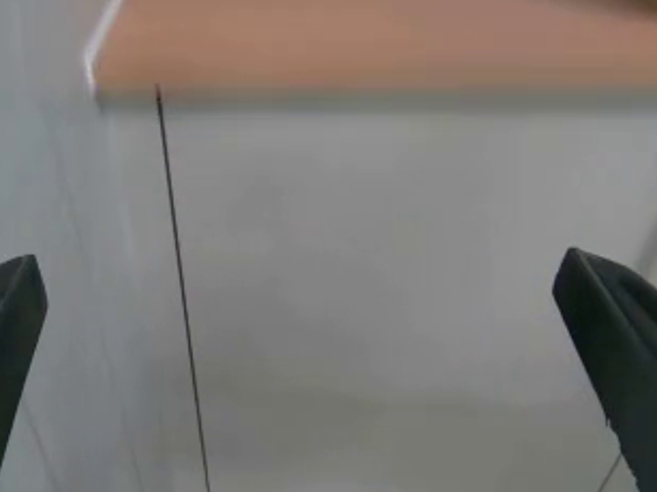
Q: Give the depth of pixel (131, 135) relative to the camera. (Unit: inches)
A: 16.3 inches
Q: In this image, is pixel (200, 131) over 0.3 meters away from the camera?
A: Yes
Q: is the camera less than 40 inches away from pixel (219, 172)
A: Yes
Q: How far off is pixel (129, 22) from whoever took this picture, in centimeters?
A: 40.0 centimeters
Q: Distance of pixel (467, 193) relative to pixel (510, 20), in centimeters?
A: 9.8 centimeters
